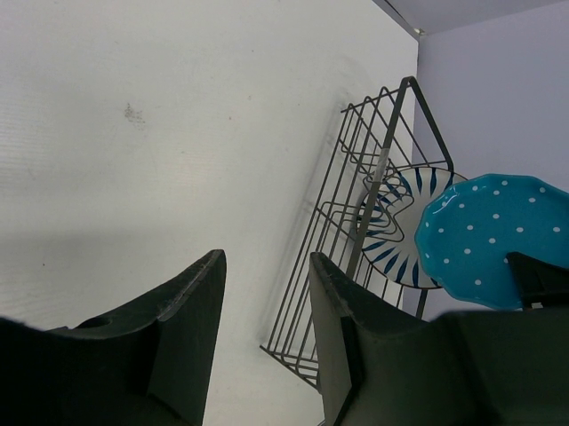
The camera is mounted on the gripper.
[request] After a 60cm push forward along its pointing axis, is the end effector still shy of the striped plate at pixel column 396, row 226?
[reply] no
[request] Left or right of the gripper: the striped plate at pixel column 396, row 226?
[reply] Easy: right.
